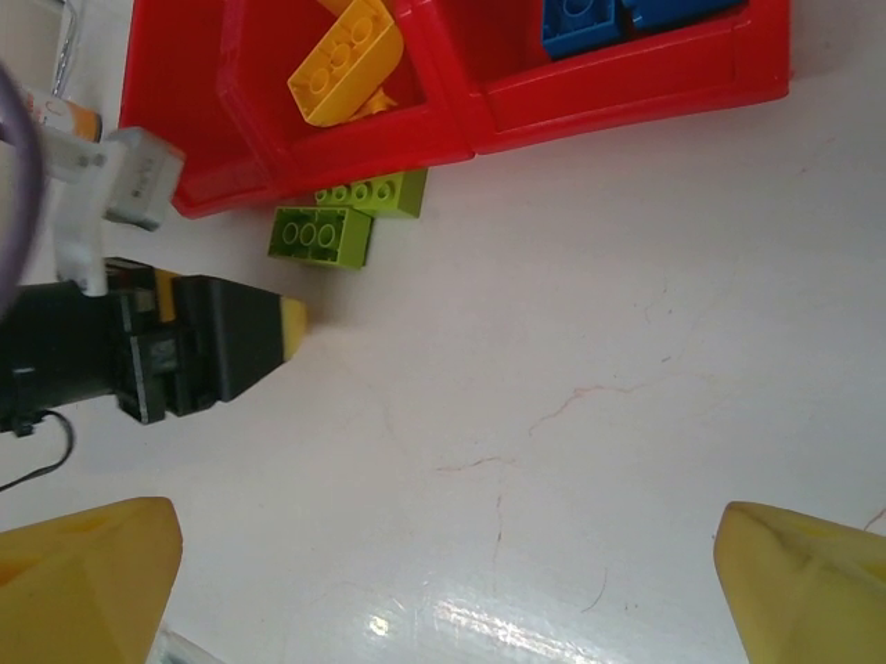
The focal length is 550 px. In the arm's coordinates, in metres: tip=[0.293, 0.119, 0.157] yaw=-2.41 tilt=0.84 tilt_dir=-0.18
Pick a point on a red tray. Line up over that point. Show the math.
Red tray: pixel (636, 86)
Going straight down, the gripper lands at: (655, 467)
Offset right in the picture ≈ 0.011 m (measured parallel to the ground, though from here the point appears left of the landing spot)
Offset up in the picture ≈ 0.137 m
Picture right, in the arm's axes = (cos(yaw), sin(yaw)) = (cos(-2.41), sin(-2.41)) = (-0.744, -0.668)
Picture up, in the arm's axes = (-sin(yaw), cos(yaw)) = (0.668, -0.744)
Move = offset right × picture right + offset up × picture up = 0.011 × (-0.744, -0.668) + 0.137 × (0.668, -0.744) = (0.083, -0.109) m
Goal = tip + move = (0.293, 0.119) + (0.083, -0.109) = (0.376, 0.010) m
Distance to move = √(0.083² + (-0.109)²) = 0.137 m
Lined up before the move (within 0.02 m)? 0.137 ≥ 0.02, so no
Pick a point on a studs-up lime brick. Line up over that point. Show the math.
Studs-up lime brick: pixel (371, 194)
Going straight down, the gripper lands at: (655, 467)
Offset right in the picture ≈ -0.132 m
Offset up in the picture ≈ 0.137 m
Picture right, in the arm's axes = (cos(yaw), sin(yaw)) = (cos(-2.41), sin(-2.41)) = (-0.744, -0.668)
Picture up, in the arm's axes = (-sin(yaw), cos(yaw)) = (0.668, -0.744)
Move = offset right × picture right + offset up × picture up = -0.132 × (-0.744, -0.668) + 0.137 × (0.668, -0.744) = (0.190, -0.014) m
Goal = tip + move = (0.293, 0.119) + (0.190, -0.014) = (0.483, 0.105) m
Distance to move = √(0.190² + (-0.014)²) = 0.191 m
Lined up before the move (within 0.02 m)? 0.191 ≥ 0.02, so no
